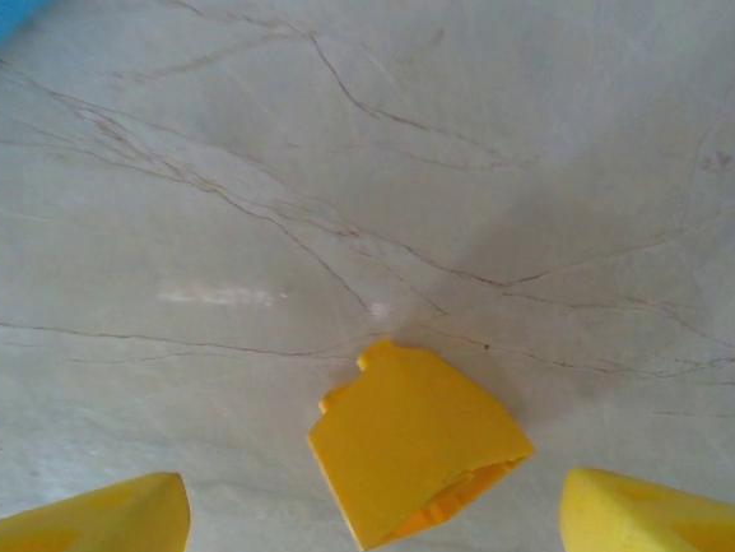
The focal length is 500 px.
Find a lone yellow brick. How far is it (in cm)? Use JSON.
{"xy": [414, 440], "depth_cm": 9.7}
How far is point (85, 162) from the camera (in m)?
0.112
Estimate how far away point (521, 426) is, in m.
0.118
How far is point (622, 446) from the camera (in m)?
0.115
